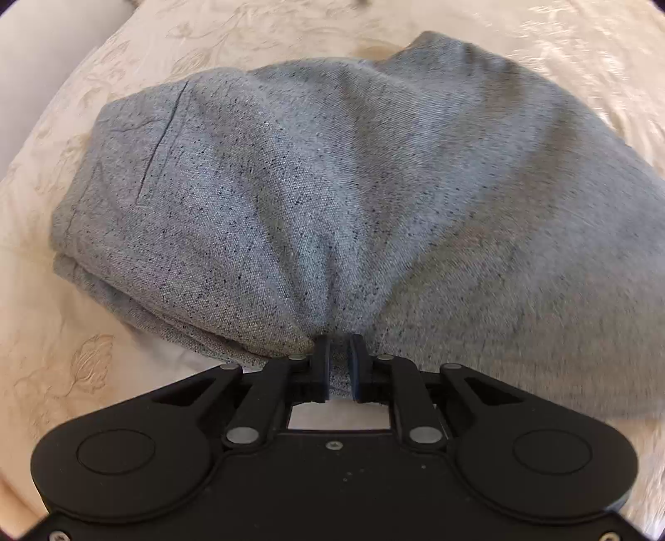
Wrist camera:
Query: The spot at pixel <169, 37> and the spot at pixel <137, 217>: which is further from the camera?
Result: The spot at pixel <169, 37>
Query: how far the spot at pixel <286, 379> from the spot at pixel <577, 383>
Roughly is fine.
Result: ~152 millimeters
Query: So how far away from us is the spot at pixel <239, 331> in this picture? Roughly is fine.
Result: ~141 millimeters
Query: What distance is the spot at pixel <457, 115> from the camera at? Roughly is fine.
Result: ~157 millimeters
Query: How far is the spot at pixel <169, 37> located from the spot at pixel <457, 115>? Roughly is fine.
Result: ~438 millimeters
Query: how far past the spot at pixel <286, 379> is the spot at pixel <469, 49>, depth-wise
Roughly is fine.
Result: ~86 millimeters
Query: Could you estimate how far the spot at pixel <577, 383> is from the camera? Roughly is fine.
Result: ~122 millimeters
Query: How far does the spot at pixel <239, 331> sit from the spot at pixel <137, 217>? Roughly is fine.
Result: ~94 millimeters
